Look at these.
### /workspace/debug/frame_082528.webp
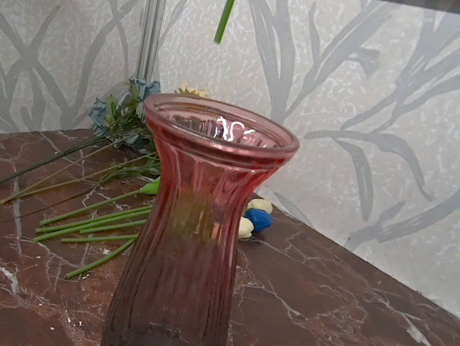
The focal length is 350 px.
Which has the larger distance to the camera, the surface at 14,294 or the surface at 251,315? The surface at 251,315.
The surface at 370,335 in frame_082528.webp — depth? 44.3 centimetres.
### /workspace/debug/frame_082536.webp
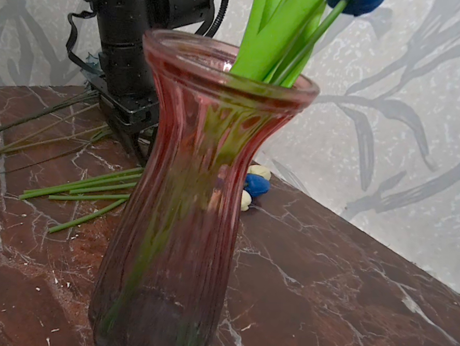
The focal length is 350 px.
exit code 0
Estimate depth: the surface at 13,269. 28.4 centimetres.
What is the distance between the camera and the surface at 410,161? 58.8 centimetres.
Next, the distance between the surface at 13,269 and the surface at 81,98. 43.8 centimetres.
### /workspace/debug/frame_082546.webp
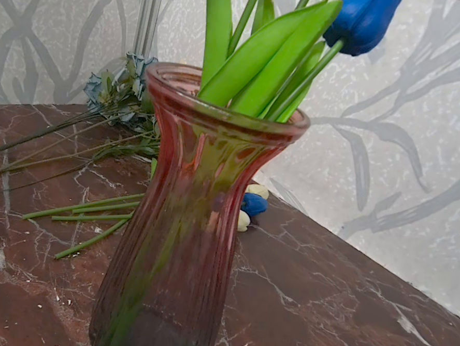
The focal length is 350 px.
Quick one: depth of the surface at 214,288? 23.7 centimetres.
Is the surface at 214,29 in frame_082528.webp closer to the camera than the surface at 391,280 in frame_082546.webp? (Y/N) N.
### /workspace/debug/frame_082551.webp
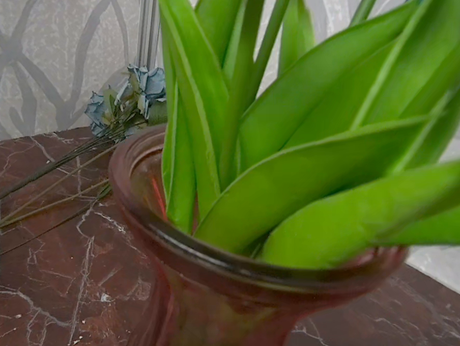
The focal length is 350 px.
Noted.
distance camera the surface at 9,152 50.9 centimetres.
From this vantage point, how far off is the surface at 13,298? 29.7 centimetres.
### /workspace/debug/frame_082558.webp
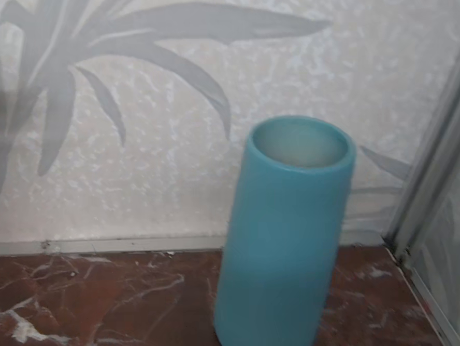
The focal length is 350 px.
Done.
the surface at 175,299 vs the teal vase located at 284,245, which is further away The surface at 175,299.
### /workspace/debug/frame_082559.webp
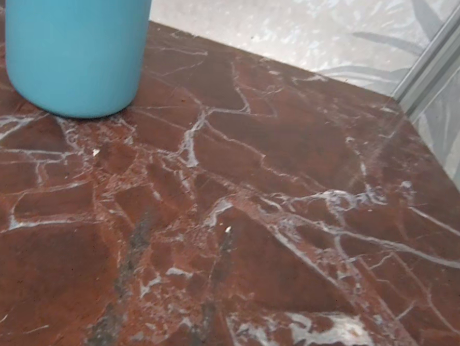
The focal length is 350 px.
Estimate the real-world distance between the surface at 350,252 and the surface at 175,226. 12.7 centimetres.
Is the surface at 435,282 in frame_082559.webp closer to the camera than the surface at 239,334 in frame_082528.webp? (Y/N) Y.
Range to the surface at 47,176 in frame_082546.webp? 45.2 centimetres.
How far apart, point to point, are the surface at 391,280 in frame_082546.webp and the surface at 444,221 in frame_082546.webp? 11.4 centimetres.
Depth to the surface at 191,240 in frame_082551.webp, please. 8.8 centimetres.
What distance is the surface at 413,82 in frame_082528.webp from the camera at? 58.6 centimetres.
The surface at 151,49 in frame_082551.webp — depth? 77.8 centimetres.
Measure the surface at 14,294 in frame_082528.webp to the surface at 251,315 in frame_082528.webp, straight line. 25.6 centimetres.
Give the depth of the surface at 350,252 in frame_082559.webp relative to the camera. 26.0 centimetres.
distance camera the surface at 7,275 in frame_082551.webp 31.7 centimetres.
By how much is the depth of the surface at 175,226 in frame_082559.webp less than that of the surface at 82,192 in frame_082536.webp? 19.5 centimetres.
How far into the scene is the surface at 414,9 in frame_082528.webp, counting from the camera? 57.4 centimetres.
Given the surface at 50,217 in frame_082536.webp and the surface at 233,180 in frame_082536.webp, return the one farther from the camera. The surface at 50,217 in frame_082536.webp.
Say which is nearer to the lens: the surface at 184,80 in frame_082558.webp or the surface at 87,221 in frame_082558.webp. The surface at 184,80 in frame_082558.webp.
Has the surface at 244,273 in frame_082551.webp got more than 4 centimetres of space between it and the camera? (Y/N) Y.
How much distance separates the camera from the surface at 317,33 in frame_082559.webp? 49.3 centimetres.
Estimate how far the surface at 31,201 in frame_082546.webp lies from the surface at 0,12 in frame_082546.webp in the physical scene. 41.8 centimetres.
